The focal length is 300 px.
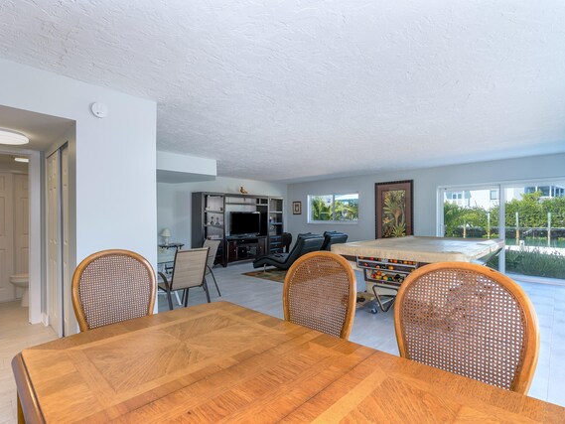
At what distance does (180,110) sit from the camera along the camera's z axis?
2938 millimetres

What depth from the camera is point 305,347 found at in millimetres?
1096

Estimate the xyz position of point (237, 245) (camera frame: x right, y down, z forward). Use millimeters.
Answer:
(-1121, 840, 7494)

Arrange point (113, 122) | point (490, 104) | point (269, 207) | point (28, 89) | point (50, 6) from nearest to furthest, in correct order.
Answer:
point (50, 6) → point (28, 89) → point (113, 122) → point (490, 104) → point (269, 207)

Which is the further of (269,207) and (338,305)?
(269,207)

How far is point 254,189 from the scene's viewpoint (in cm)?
859

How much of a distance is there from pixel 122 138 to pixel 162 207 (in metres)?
4.40

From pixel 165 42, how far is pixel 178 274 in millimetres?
2363

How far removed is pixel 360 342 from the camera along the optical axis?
2.88m

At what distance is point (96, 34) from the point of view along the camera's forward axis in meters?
1.64

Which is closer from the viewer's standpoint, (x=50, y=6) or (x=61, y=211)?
(x=50, y=6)

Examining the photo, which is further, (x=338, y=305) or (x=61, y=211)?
(x=61, y=211)

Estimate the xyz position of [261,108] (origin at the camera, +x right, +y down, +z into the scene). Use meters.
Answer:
(-0.20, -0.99, 2.91)

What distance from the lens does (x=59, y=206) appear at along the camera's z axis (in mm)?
2733

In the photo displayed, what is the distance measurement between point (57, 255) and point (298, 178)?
20.0ft

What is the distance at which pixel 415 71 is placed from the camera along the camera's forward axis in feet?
7.23

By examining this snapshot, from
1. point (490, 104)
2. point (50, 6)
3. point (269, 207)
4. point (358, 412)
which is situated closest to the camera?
point (358, 412)

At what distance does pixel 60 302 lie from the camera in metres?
2.75

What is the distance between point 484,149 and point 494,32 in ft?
11.7

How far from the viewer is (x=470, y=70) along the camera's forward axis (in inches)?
86.6

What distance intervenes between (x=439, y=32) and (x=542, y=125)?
273 cm

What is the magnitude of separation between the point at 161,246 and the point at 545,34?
6.19 meters

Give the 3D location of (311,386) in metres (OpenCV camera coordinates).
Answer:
(0.08, 0.49, 0.85)
